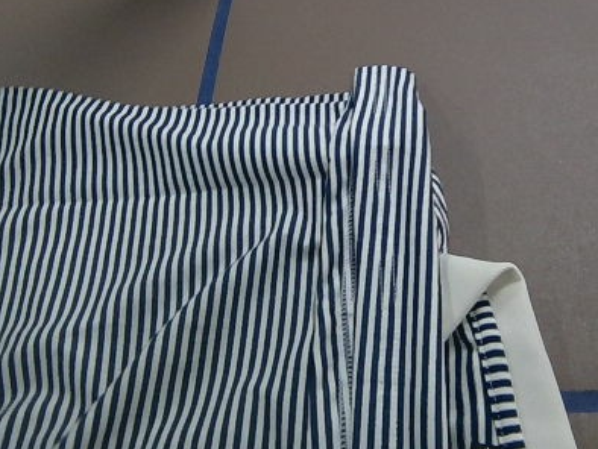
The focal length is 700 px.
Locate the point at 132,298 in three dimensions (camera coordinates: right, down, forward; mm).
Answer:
(-86, 38, 376)

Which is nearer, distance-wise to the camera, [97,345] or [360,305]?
[360,305]

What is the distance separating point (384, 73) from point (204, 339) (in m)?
0.188

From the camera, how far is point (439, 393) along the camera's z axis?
30.5 cm

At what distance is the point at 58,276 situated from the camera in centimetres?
39.6

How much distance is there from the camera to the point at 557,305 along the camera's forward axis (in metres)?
0.336

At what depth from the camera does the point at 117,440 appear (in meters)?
0.334

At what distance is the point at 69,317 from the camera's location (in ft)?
1.240

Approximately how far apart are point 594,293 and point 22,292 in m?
0.297

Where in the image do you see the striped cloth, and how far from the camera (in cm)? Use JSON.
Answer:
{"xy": [141, 311], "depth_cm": 37.5}

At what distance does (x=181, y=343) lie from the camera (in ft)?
1.154

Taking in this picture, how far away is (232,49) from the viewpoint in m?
0.482

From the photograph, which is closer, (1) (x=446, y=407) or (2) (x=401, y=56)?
(1) (x=446, y=407)

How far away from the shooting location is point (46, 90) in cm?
46.2

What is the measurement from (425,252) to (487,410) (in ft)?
0.258

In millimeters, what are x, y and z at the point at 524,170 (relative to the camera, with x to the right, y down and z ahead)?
(126, -30, 384)

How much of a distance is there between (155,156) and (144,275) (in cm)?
7.6

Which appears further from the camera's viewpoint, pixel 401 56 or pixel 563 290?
pixel 401 56
